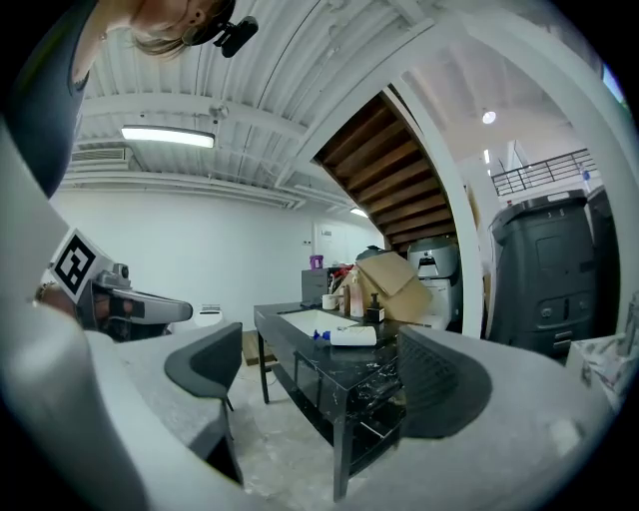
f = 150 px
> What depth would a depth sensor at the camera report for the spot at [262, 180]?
Around 2.64 m.
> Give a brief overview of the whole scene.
This is a wide fisheye view of a white-walled workshop-like room with a table and chairs in the middle. Various items, including bottles and cardboard, sit on or around the table, with a staircase and large bins behind to the right. Part of a person is visible at the upper left.
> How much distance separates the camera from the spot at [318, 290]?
Around 1.44 m.
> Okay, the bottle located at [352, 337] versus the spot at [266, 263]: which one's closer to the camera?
The bottle located at [352, 337].
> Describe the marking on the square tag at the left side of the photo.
It has a blocky black-and-white pattern, like a fiducial marker.
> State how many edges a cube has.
A cube has twelve edges.
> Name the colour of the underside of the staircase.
The underside of the staircase is brown.
